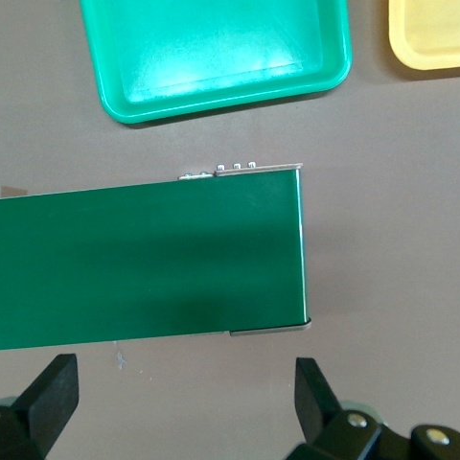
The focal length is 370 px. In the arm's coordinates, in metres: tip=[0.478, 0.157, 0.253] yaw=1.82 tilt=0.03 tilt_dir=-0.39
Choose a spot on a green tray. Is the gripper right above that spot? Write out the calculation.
Green tray: at (170, 57)
Spot straight below the gripper: (204, 267)
Error right in the image ≈ -0.034 m
Error up in the image ≈ 0.207 m
Image right, in the arm's axes = (cos(yaw), sin(yaw)) = (cos(1.82), sin(1.82)) = (-0.247, 0.969)
Image up, in the arm's axes = (-sin(yaw), cos(yaw)) = (-0.969, -0.247)
Move = error right · image right + error up · image up = -0.034 · (-0.247, 0.969) + 0.207 · (-0.969, -0.247) = (-0.192, -0.084) m
Goal = tip + move = (0.478, 0.157) + (-0.192, -0.084) = (0.286, 0.073) m
Distance to move = √((-0.192)² + (-0.084)²) = 0.210 m
Lined up (within 0.02 m)? 0.210 ≥ 0.02, so no
